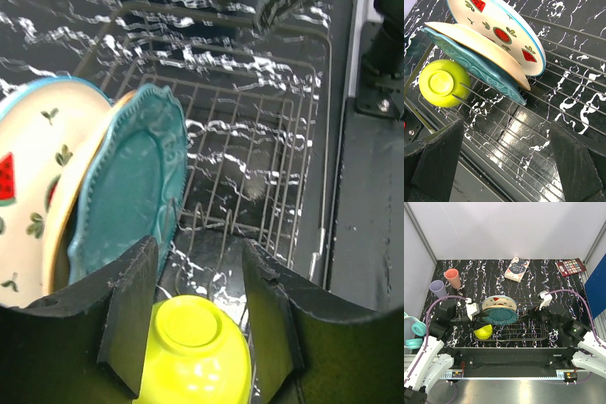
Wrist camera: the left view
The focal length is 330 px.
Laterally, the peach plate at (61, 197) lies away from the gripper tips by 3.0 inches to the left.
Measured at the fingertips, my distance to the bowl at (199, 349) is 4.1 inches.
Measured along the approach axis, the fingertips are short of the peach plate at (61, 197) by 1.4 inches.
